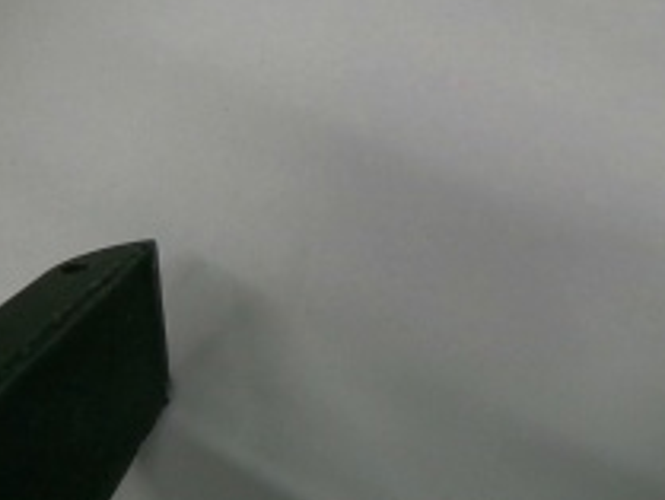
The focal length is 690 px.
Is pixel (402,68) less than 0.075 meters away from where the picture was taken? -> No
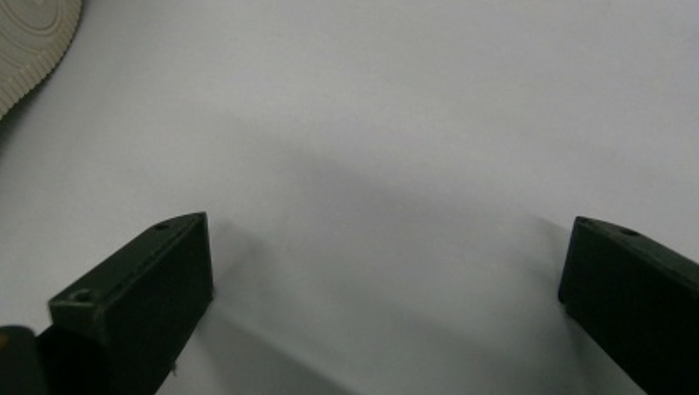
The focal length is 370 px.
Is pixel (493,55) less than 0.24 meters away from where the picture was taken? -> Yes
